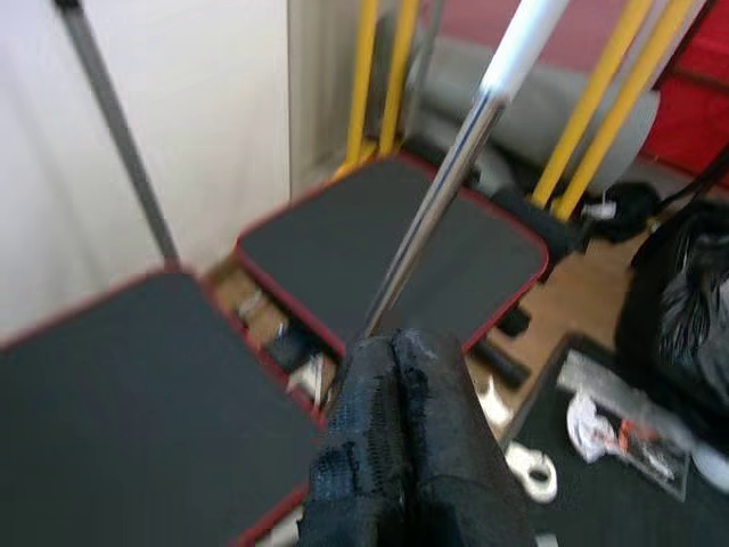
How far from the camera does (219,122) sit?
80.6 cm

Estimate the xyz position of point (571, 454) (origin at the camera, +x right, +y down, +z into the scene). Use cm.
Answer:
(36.2, 32.8, 82.7)

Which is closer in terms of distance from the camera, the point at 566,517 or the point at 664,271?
the point at 566,517

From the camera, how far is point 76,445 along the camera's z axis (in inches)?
13.57

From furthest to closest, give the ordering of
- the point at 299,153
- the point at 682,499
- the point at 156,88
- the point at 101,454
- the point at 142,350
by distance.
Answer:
1. the point at 299,153
2. the point at 682,499
3. the point at 156,88
4. the point at 142,350
5. the point at 101,454

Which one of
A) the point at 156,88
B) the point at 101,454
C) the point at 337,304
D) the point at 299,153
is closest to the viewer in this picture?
the point at 101,454

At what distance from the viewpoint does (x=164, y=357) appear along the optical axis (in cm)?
40.3

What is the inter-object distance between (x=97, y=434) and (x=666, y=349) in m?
0.828

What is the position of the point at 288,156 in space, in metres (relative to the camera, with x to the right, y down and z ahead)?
(-0.180, -0.255, 1.020)

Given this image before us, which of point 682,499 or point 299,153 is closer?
point 682,499

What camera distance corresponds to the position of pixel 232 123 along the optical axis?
0.836m

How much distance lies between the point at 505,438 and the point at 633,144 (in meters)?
0.702

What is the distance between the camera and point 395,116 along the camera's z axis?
112.2 cm

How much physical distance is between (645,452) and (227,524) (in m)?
0.805

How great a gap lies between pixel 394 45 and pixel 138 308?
86.7 cm

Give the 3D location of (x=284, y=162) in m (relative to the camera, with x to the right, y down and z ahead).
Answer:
(-0.189, -0.242, 1.017)

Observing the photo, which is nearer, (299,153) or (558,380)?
(558,380)

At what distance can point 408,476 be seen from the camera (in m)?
0.064

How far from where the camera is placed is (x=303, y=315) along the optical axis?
1.509ft

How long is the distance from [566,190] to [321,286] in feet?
2.738

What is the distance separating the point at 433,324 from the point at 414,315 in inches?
0.81

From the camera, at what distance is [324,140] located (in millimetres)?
1253

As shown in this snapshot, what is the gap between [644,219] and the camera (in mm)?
1220
